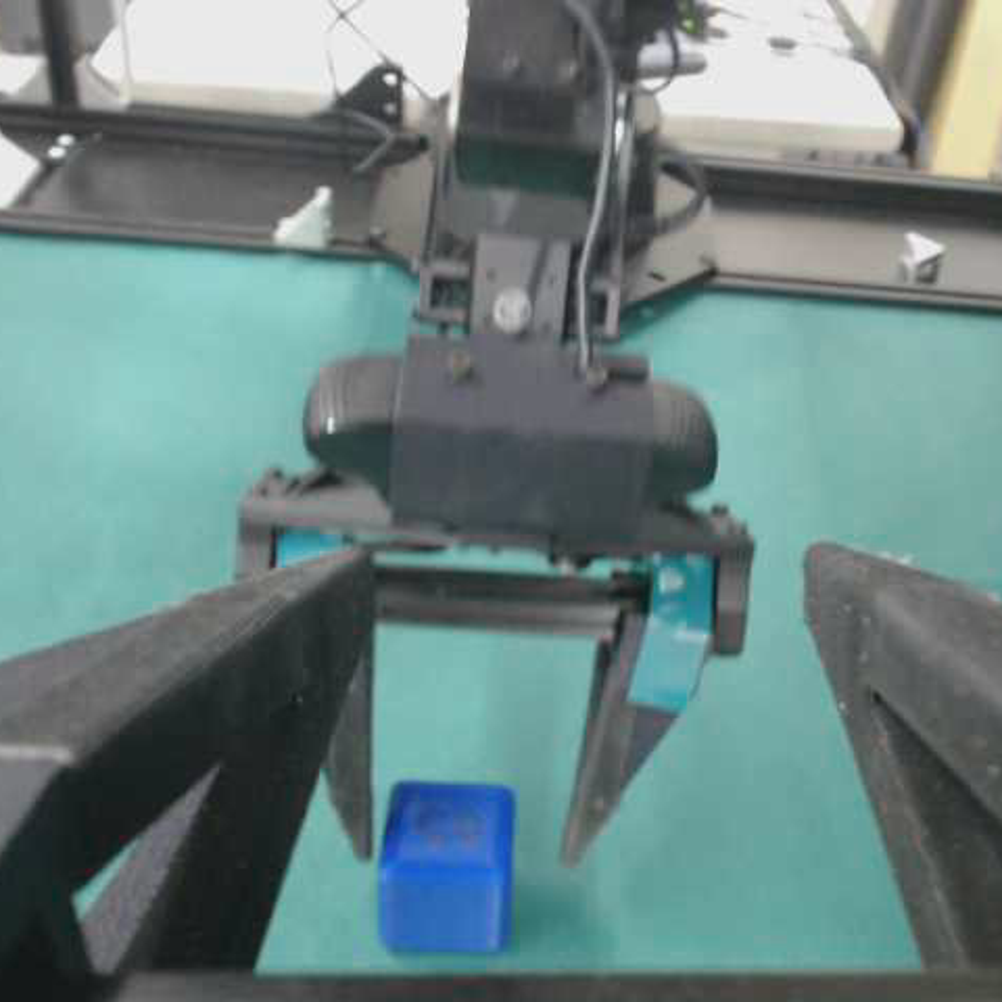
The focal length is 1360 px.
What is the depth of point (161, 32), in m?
0.958
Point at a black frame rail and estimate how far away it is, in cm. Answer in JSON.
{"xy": [892, 251], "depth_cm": 81.7}
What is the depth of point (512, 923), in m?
0.436
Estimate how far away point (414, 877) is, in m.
0.380
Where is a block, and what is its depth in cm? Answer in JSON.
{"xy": [447, 865], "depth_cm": 37.8}
